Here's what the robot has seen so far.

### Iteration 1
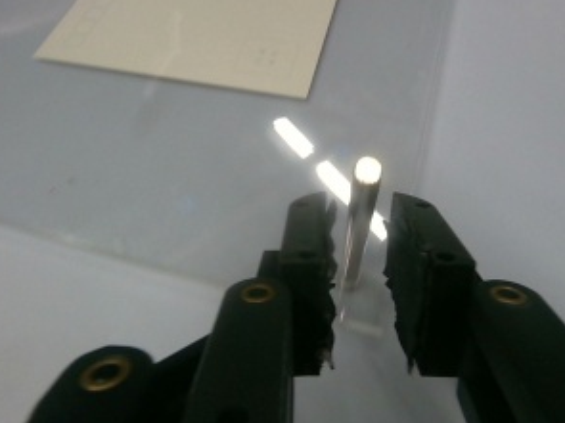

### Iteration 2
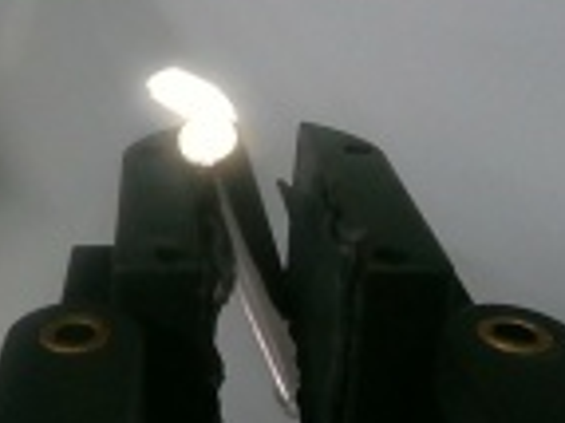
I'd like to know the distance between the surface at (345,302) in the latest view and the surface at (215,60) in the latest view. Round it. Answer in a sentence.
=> It's about 13 cm.
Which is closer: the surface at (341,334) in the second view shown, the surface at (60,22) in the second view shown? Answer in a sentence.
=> That's the surface at (341,334) in the second view shown.
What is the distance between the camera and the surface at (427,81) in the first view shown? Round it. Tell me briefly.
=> Approximately 19 cm.
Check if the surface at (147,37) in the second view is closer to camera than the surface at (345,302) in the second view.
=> No
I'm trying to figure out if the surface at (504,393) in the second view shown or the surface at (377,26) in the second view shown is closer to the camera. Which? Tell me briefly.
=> Closer: the surface at (504,393) in the second view shown
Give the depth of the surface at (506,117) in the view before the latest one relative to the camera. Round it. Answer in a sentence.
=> I'd estimate 17 cm.
